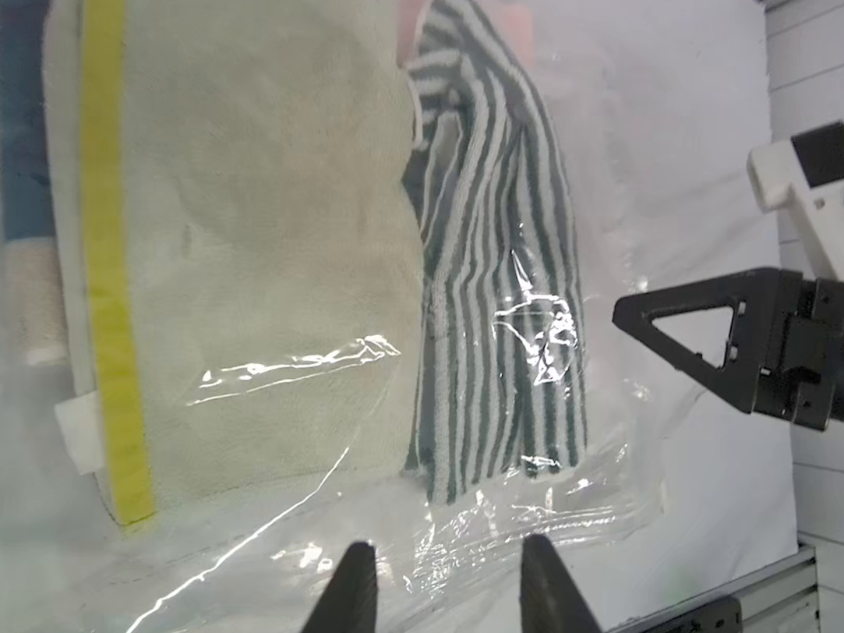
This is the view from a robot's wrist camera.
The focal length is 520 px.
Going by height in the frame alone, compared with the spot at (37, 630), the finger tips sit higher.
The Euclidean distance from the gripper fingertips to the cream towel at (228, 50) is 24.4 cm.
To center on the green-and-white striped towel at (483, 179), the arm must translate right.
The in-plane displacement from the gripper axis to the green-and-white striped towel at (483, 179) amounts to 4.5 cm right and 3.8 cm down.
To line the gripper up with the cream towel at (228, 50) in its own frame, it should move 9.7 cm left and 5.7 cm up.
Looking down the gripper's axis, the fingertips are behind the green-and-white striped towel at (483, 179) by 31.0 cm.
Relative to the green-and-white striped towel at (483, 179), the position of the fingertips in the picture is lower.
